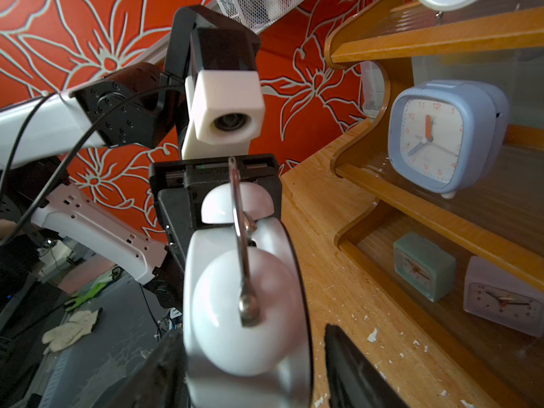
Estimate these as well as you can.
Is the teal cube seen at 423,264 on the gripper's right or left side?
For the teal cube seen at 423,264, it's right.
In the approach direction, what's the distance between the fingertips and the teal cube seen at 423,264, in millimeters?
About 161 millimeters along the axis.
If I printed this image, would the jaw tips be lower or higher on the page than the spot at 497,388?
The jaw tips are higher in the image.
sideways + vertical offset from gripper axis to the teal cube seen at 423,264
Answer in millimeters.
Shift 201 millimeters to the right and 96 millimeters down.
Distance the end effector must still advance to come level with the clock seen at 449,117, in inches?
Roughly 6 inches.
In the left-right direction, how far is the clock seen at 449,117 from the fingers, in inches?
Just about 7 inches to the right.
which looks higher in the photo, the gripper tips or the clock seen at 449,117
The clock seen at 449,117 is higher in the photo.
